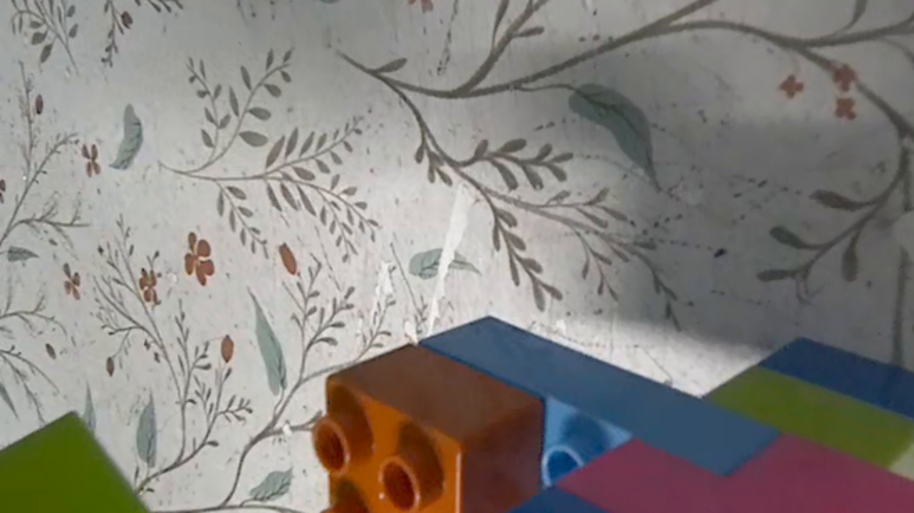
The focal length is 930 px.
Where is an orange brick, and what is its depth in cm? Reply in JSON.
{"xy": [425, 441], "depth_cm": 14.1}
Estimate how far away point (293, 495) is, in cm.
30.0
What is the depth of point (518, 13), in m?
0.208
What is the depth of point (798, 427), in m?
0.147
